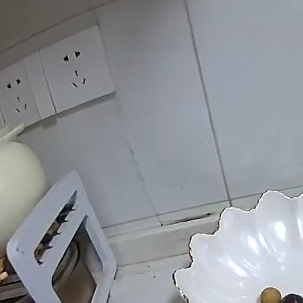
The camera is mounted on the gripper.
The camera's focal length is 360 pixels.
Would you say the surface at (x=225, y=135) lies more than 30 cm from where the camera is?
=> Yes
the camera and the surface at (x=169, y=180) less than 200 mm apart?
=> No
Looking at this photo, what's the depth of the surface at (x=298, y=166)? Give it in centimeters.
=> ~43.8 cm
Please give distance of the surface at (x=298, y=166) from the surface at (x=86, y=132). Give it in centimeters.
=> ~28.6 cm
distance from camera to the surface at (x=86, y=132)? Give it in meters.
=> ~0.478 m
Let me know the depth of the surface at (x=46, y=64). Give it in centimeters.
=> ~45.0 cm
